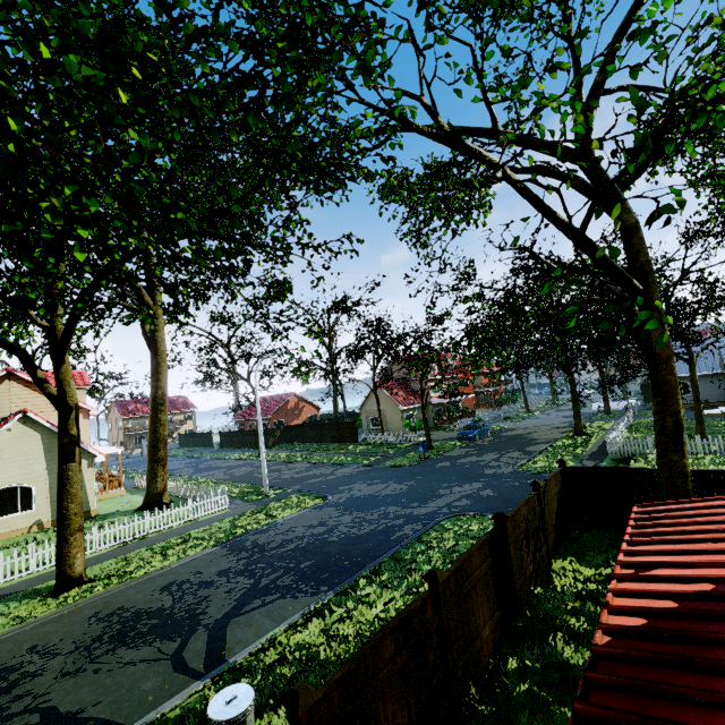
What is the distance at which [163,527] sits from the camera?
57.2ft

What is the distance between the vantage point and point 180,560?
1372 cm

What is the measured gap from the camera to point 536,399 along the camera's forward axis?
62.8 m

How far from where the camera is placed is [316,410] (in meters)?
62.8

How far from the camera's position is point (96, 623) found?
10.0 metres

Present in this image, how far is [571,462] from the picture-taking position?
68.5ft

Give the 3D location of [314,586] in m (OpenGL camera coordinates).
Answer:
(-1.41, -6.57, -10.64)

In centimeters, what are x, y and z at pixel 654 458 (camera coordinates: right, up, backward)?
(1564, -513, -1944)

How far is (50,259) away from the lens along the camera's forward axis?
7.11 m

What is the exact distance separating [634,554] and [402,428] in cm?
3765

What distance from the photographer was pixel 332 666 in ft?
23.6

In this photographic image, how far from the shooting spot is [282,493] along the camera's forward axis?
72.7 feet

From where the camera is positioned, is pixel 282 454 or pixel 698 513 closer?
pixel 698 513

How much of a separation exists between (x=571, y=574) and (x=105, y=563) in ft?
53.2

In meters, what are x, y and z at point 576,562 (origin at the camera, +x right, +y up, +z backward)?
(5.64, -5.28, -9.58)

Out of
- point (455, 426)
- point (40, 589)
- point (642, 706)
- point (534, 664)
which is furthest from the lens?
point (455, 426)

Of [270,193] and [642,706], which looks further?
[270,193]

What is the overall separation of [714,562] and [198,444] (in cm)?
6314

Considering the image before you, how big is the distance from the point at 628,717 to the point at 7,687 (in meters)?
12.2

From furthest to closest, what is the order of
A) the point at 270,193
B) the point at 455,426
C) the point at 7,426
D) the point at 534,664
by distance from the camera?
the point at 455,426 → the point at 7,426 → the point at 270,193 → the point at 534,664

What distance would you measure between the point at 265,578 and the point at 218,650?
3.21 meters

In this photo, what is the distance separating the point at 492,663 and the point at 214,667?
5760 mm
